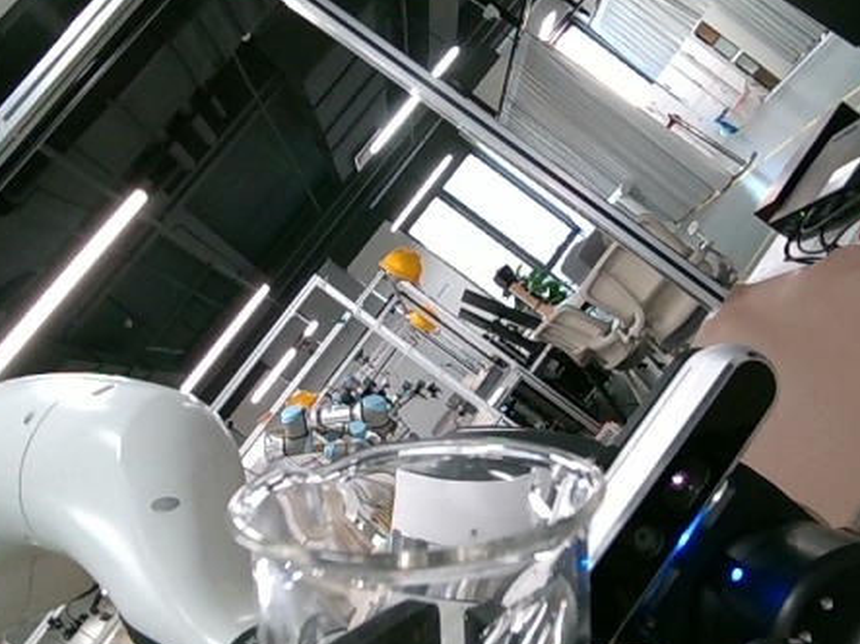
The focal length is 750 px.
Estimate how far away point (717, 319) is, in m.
1.268
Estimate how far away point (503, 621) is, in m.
0.102
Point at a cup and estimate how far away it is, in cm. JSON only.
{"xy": [422, 565], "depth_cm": 9.4}
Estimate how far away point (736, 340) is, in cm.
110.2
